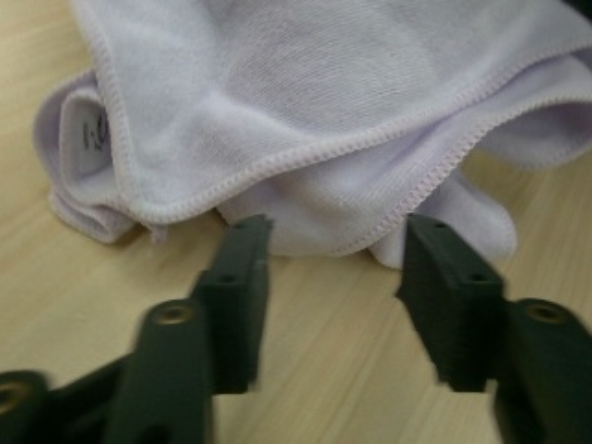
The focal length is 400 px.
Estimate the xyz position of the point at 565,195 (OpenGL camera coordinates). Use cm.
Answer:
(16.9, 1.7, -25.0)

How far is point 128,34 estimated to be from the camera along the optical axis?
140 mm

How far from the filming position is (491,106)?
5.64 inches

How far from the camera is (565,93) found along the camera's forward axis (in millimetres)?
143

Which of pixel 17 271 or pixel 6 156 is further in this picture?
pixel 6 156

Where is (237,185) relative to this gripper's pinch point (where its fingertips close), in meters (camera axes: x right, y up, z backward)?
(-0.030, 0.020, -0.021)

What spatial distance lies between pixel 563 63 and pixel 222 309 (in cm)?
15.7

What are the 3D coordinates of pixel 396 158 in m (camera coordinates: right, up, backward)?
(0.036, 0.023, -0.145)

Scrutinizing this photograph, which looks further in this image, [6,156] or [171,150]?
[6,156]

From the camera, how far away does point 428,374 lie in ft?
0.539

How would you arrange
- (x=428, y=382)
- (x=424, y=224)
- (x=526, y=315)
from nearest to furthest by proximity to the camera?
1. (x=526, y=315)
2. (x=424, y=224)
3. (x=428, y=382)

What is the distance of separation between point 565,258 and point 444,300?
187 mm

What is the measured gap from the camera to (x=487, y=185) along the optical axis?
23.6cm

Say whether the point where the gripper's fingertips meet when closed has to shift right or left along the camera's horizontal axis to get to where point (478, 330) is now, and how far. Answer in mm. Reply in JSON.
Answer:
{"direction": "right", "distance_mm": 23}

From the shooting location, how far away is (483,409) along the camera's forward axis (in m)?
0.162

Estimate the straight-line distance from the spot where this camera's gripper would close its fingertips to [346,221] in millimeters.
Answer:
37

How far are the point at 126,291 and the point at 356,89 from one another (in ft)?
0.367

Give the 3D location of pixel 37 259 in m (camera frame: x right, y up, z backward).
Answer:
(-0.096, -0.014, -0.150)

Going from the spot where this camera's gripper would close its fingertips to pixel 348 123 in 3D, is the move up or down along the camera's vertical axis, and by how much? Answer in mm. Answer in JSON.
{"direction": "up", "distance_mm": 42}

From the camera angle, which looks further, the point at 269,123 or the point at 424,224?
the point at 269,123

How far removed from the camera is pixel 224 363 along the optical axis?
7.5cm

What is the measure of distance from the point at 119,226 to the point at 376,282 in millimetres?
112

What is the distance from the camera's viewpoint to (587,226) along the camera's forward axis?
0.239 m

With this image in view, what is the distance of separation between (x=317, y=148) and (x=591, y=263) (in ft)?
0.622

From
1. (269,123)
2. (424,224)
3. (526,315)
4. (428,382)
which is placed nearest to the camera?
(526,315)

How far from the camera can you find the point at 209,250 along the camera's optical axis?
0.556 ft
